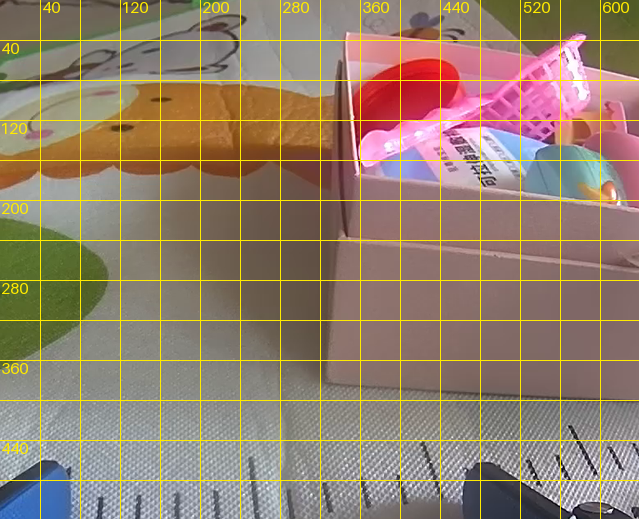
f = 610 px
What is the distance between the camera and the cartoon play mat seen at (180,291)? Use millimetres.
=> 221 millimeters.
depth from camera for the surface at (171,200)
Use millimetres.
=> 280 millimeters.
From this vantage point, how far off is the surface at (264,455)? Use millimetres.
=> 160 millimeters.
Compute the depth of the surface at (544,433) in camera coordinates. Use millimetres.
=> 172 millimeters.
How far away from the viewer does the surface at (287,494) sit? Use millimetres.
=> 149 millimeters.
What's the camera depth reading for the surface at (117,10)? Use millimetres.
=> 1227 millimeters.
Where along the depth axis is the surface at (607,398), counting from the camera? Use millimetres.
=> 183 millimeters.
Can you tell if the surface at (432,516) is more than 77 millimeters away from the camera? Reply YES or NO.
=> YES.
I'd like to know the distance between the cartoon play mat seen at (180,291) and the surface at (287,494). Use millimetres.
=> 97 millimeters.
